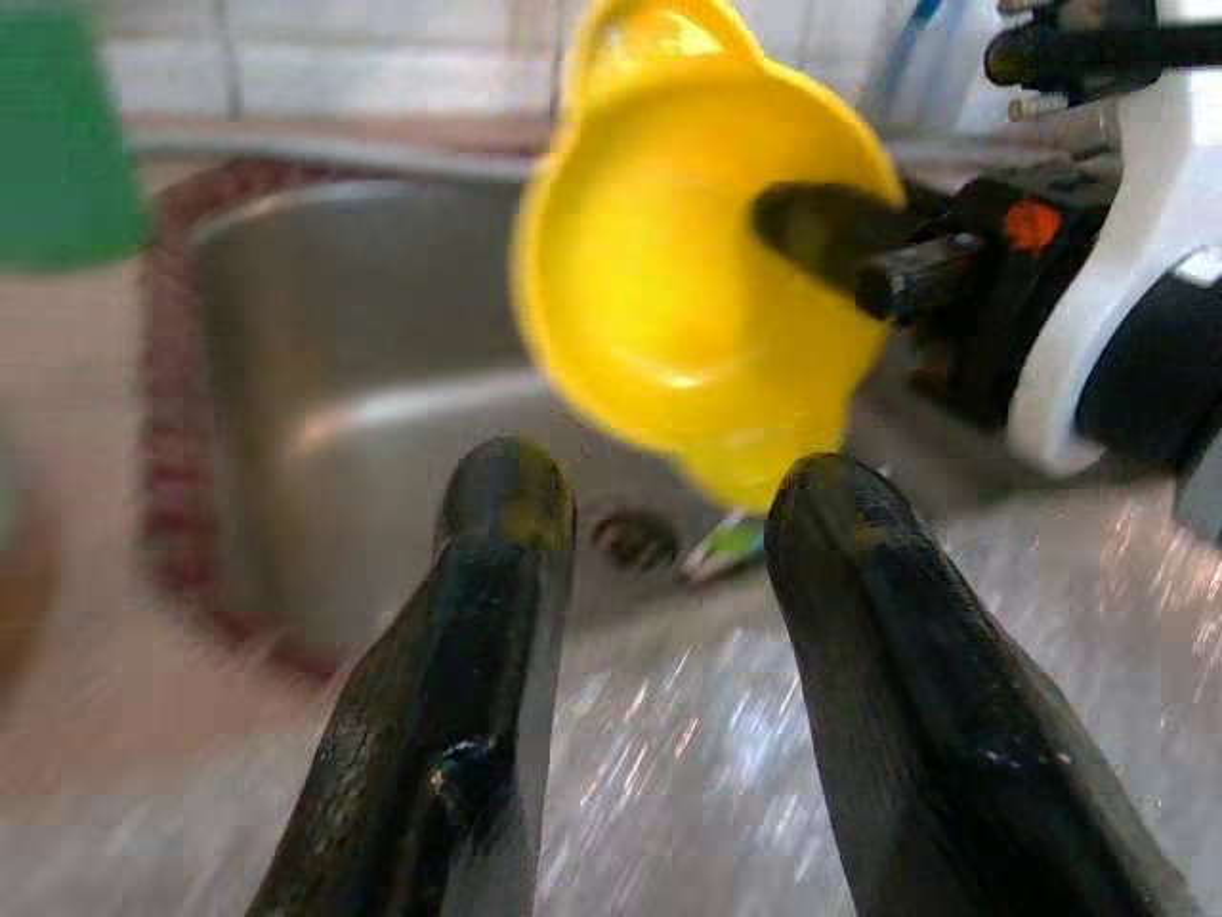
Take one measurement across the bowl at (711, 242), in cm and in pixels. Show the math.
True size ~ 10.9 cm
Endpoints: (645, 447), (771, 58)
Size in the image = sqrt((771 - 645)**2 + (447 - 58)**2) = 409 px
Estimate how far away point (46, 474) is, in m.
0.195
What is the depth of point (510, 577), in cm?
7.0
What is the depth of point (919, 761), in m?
0.059
